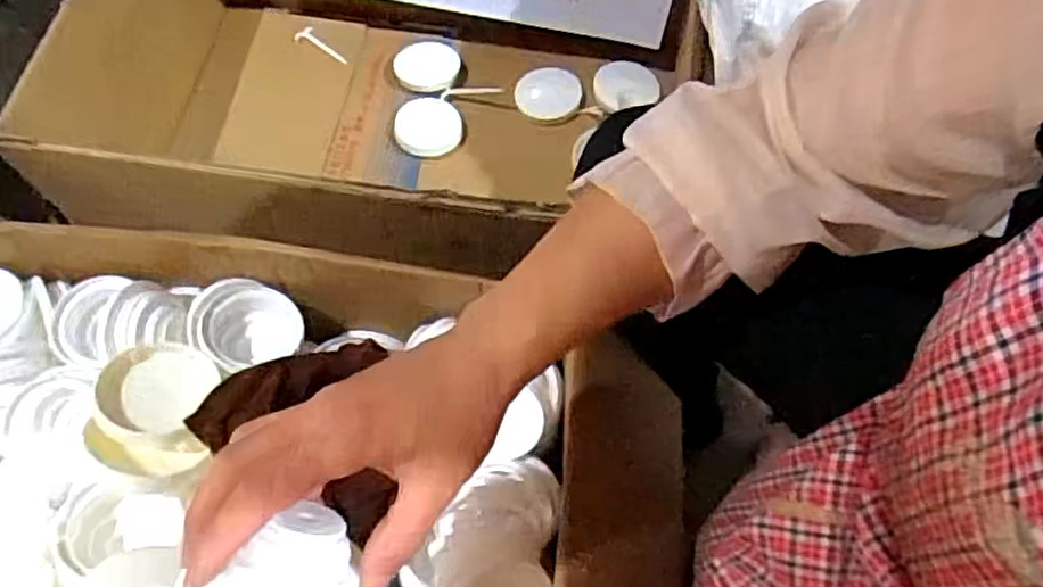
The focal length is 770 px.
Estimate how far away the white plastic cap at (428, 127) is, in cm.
102.6
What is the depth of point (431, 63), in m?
1.064
